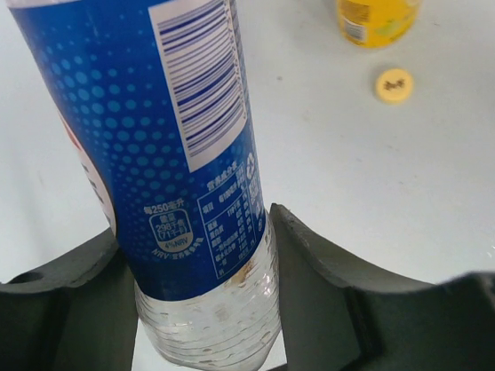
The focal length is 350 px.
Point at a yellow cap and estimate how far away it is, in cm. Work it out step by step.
Position in the image: (395, 83)
Edge pixels: (395, 68), (395, 103)
Span in the image = 103 - 68 = 35 px
Real span ~ 3.2 cm
Distance from the camera = focal length * real span / span in the image = 350 * 3.2 / 35 = 32.0 cm
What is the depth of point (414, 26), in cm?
31.7
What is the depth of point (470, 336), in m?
0.038
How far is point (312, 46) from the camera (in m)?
0.352
